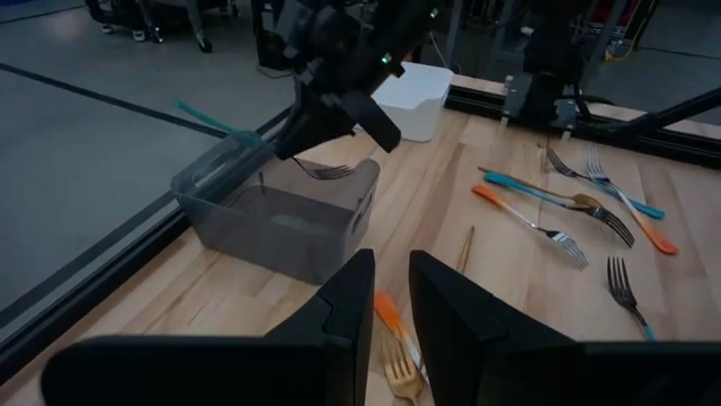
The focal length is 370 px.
the depth at point (701, 200) (inches)? Return JSON. Answer: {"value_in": 20.4}
What's the range from the camera to point (303, 113) (inches)? Return JSON. Answer: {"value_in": 13.8}
Which one is more distant from the lens: point (406, 103) or point (514, 327)? Return JSON. Answer: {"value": "point (406, 103)"}
Camera-wise, point (411, 201) or point (571, 125), which is closer? Return JSON. Answer: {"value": "point (411, 201)"}
depth from camera for point (649, 258)
(Unit: inches) Return JSON. Answer: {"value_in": 16.8}
Judging from the image, how far is point (701, 200) from point (303, 113) (inches)? Return JSON. Answer: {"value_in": 22.6}
How far does point (571, 125) sit from point (649, 258) (inches)? Return JSON. Answer: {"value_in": 11.1}
